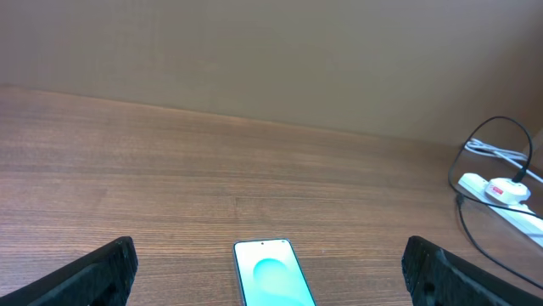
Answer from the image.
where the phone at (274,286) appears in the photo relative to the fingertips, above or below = below
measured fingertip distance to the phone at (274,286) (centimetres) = 20.4
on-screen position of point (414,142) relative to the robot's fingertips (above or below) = above
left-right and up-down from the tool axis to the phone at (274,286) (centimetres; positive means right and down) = 0.3, 16.7
